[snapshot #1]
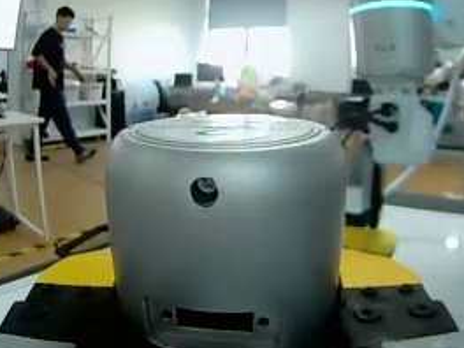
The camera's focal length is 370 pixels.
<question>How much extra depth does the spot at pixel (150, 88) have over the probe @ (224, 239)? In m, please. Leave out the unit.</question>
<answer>5.595</answer>
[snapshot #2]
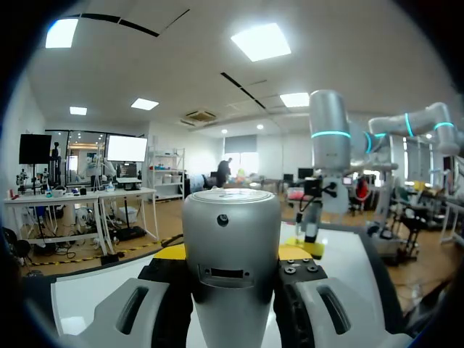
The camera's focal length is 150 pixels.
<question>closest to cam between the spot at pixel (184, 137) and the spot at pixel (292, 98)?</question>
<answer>spot at pixel (292, 98)</answer>
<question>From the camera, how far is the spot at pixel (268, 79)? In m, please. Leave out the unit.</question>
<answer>2.239</answer>
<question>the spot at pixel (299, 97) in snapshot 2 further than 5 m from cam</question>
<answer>No</answer>
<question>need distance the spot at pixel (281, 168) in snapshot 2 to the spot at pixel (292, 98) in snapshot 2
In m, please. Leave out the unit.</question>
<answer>2.698</answer>
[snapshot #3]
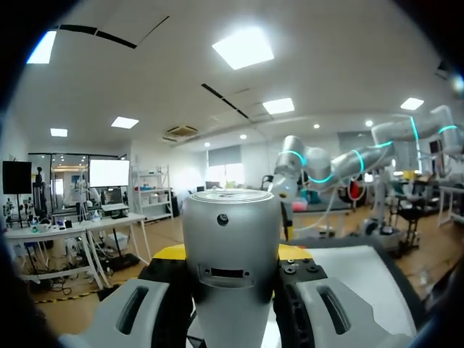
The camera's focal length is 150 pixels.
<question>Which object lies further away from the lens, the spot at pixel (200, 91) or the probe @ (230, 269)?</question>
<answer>spot at pixel (200, 91)</answer>
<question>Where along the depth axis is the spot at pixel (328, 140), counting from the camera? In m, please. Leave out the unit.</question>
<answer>4.442</answer>
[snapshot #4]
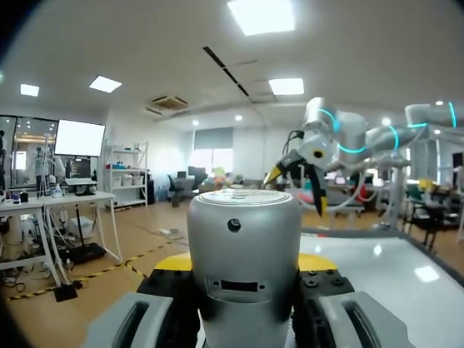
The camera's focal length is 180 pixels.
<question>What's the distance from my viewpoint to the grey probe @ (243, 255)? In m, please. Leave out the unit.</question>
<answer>0.063</answer>
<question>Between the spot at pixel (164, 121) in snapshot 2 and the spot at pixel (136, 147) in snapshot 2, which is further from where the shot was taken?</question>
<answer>spot at pixel (164, 121) in snapshot 2</answer>
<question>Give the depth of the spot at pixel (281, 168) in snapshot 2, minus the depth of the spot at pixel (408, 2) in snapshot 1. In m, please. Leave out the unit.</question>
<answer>4.745</answer>
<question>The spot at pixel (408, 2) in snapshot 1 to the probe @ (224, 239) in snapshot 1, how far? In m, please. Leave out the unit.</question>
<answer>0.367</answer>
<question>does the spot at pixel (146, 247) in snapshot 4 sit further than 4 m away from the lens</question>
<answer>No</answer>
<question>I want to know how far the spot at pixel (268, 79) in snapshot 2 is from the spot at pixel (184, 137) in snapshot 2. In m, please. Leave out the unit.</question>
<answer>3.848</answer>
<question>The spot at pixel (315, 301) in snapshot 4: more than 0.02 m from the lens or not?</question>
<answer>Yes</answer>
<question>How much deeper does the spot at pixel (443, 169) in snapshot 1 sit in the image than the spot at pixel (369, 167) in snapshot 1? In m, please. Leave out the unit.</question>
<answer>3.071</answer>
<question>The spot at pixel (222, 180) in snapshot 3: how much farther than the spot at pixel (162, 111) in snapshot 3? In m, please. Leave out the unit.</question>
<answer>2.874</answer>
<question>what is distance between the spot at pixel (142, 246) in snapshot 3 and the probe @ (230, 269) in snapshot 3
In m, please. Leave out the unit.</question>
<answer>3.000</answer>
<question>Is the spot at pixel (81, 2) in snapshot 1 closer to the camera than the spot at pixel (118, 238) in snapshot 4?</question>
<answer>No</answer>
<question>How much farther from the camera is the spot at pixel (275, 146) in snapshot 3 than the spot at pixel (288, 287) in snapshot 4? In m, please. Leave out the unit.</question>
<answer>4.952</answer>
